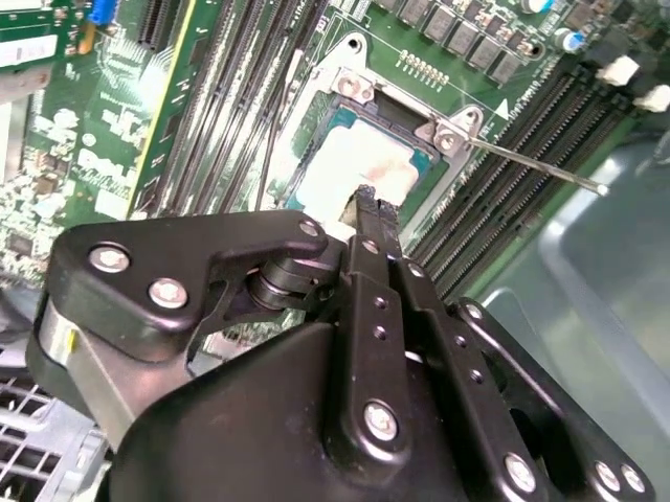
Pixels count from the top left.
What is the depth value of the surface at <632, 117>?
16.2 centimeters
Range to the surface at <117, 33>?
15.6 centimeters
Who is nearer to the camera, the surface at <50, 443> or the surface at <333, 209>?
The surface at <333, 209>
